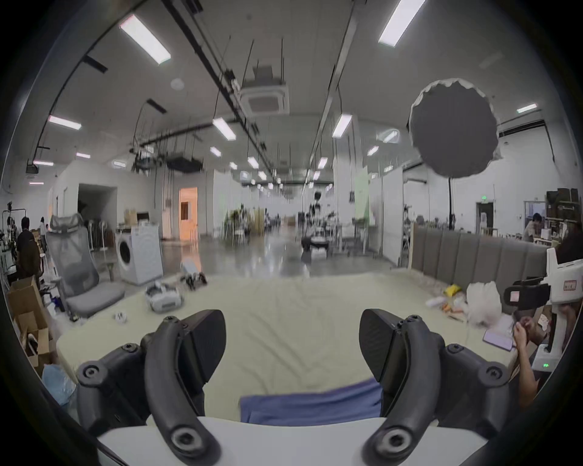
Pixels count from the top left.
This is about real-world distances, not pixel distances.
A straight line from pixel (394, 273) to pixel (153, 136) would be 9.86 m long.
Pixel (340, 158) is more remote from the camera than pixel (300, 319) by 5.41 m.
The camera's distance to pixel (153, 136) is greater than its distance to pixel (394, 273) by 4.38 m.
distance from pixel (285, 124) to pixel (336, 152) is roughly 2.55 m
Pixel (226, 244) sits 5.76 m from the camera.
